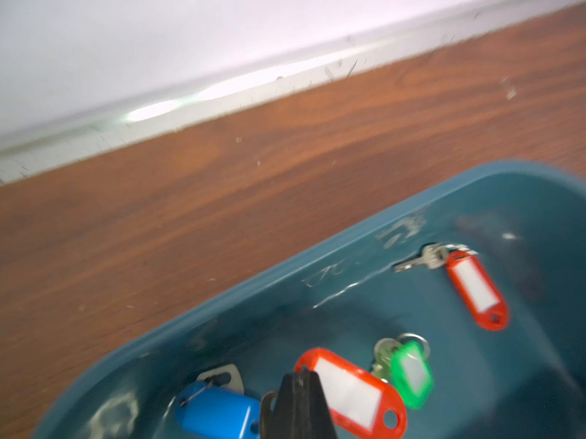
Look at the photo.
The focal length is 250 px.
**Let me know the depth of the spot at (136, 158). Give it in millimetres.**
approximately 181 millimetres

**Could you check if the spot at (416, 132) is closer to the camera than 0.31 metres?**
yes

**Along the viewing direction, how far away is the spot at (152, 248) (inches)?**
approximately 6.2 inches

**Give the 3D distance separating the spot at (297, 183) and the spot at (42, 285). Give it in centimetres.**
approximately 17.1 centimetres

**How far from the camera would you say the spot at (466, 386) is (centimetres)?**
approximately 13.2 centimetres

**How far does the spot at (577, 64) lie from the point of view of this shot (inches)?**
approximately 9.1 inches

